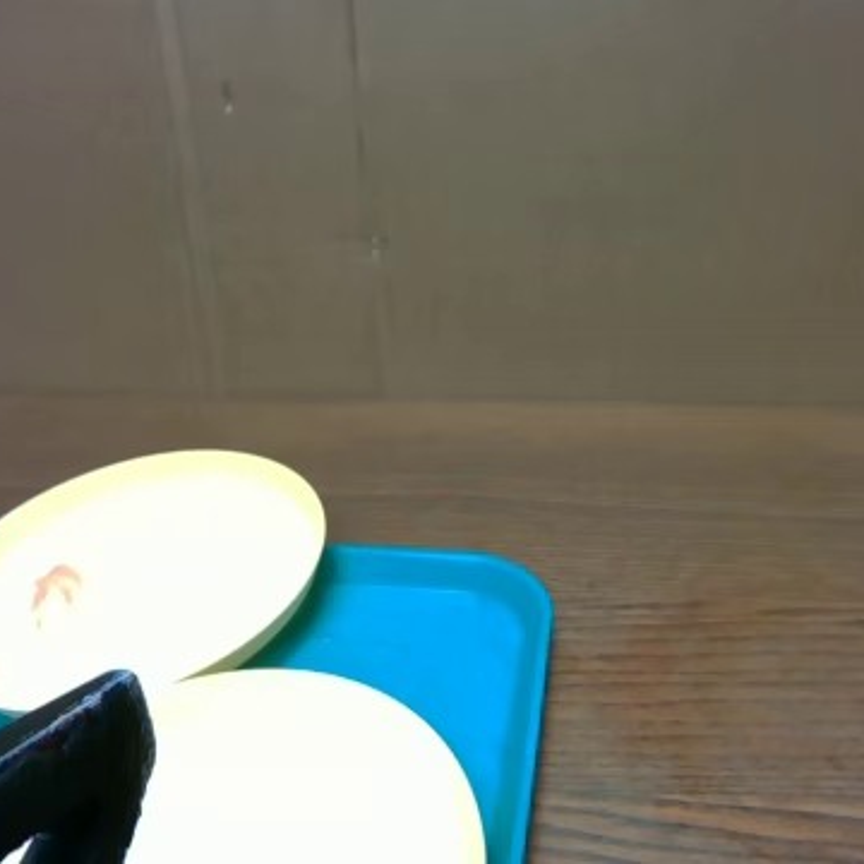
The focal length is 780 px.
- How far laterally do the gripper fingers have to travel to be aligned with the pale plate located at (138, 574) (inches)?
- Left by 8.2 inches
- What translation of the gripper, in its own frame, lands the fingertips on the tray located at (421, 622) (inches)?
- Left by 2.0 inches, down by 7.0 inches and forward by 9.4 inches
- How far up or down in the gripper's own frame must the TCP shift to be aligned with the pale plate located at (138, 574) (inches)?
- Down by 6.9 inches
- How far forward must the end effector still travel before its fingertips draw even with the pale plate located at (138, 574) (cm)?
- 27.5 centimetres
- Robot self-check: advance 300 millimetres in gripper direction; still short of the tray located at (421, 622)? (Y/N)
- N
